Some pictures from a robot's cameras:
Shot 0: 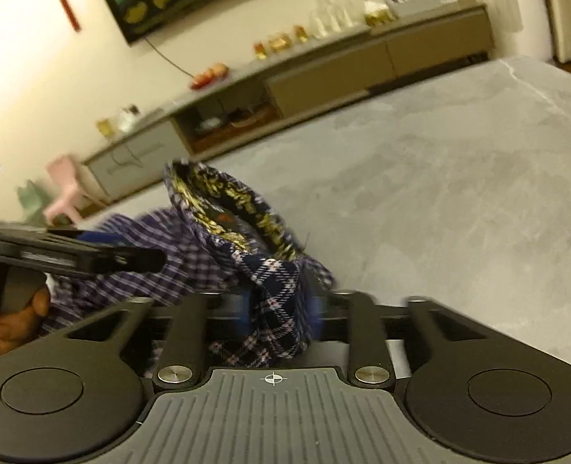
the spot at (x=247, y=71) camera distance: 1.4m
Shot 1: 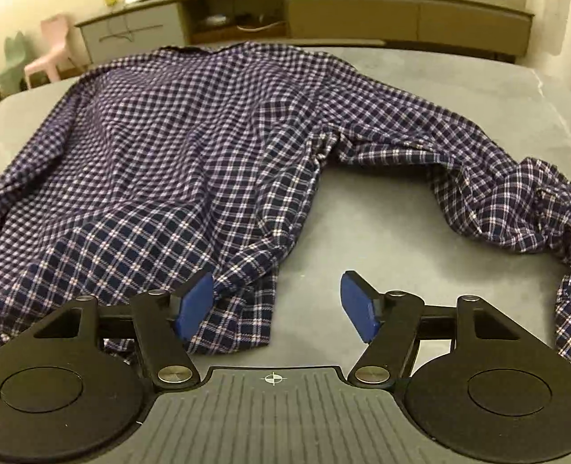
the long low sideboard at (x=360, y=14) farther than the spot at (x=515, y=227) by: 0.9m
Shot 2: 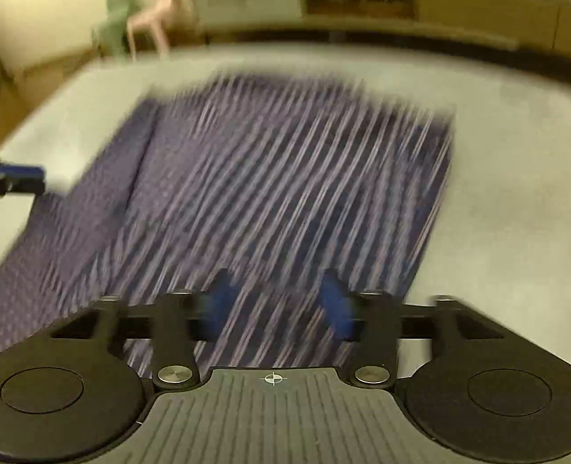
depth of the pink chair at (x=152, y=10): 1.7m
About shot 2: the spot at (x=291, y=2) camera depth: 1.2m
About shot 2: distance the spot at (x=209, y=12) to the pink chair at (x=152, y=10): 0.8m
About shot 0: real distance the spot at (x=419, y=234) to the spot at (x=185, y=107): 1.4m
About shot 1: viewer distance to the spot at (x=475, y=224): 0.2m
